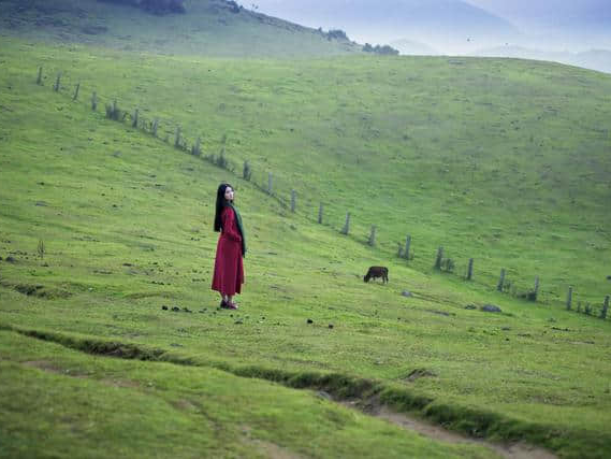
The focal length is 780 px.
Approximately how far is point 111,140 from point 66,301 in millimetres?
42431

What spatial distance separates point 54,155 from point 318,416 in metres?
47.0

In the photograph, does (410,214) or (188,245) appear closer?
(188,245)

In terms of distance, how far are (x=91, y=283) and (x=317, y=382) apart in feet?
41.9

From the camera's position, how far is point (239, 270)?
24532 millimetres

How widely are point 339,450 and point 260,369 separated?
4.74 metres

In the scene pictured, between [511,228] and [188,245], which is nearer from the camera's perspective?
[188,245]

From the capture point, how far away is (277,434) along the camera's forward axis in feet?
41.5

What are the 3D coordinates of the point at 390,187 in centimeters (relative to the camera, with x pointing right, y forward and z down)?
(784, 7213, -387)

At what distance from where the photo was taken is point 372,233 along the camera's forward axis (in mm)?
55934

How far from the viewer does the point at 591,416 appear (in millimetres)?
14117

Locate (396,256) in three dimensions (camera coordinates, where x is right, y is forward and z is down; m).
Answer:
(6.42, 54.86, 1.89)

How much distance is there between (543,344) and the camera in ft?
79.3

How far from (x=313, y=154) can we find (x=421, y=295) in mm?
38040

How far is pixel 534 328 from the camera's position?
30854 mm

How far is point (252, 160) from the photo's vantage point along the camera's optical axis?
70.0m

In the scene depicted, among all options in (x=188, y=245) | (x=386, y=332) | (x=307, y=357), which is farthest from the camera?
(x=188, y=245)

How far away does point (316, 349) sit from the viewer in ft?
62.8

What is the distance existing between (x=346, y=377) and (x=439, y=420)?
8.14ft

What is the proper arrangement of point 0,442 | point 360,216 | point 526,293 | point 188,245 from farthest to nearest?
1. point 360,216
2. point 526,293
3. point 188,245
4. point 0,442

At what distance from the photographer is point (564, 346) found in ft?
79.1

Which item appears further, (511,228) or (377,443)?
(511,228)

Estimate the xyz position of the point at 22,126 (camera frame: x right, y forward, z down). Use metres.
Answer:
(-22.39, 61.89, -8.14)
